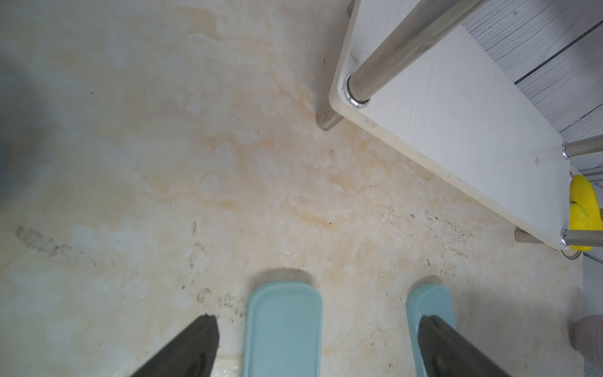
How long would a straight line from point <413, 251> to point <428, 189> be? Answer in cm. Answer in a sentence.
A string stretched from point <413, 251> to point <428, 189> would measure 9.2cm.

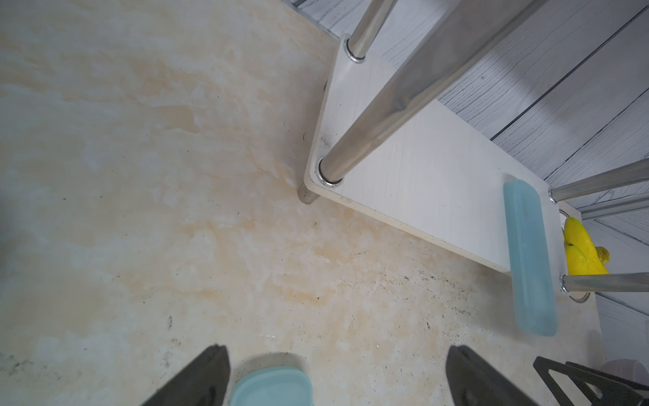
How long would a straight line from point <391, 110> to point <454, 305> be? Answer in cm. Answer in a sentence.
A string stretched from point <391, 110> to point <454, 305> would measure 32.2cm.

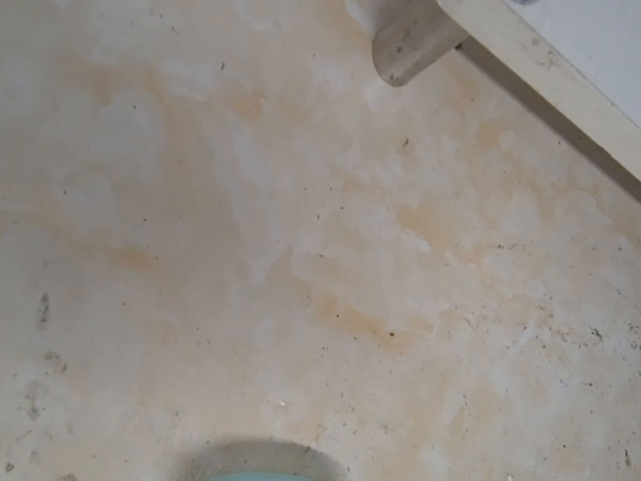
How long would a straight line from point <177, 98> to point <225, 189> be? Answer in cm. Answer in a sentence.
A string stretched from point <177, 98> to point <225, 189> would measure 3.5cm.

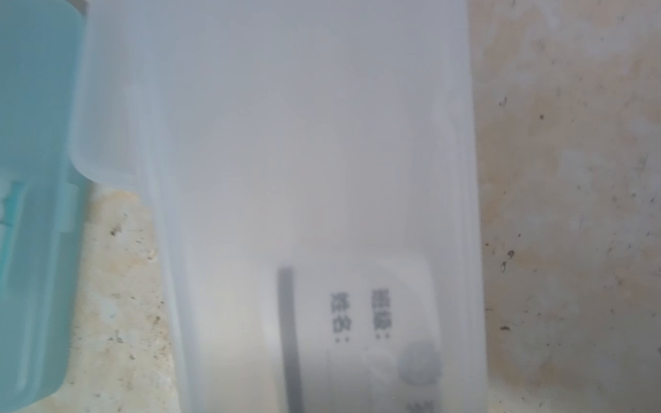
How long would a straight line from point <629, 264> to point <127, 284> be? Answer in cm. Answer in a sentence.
A string stretched from point <629, 264> to point <127, 284> would measure 26.8cm.

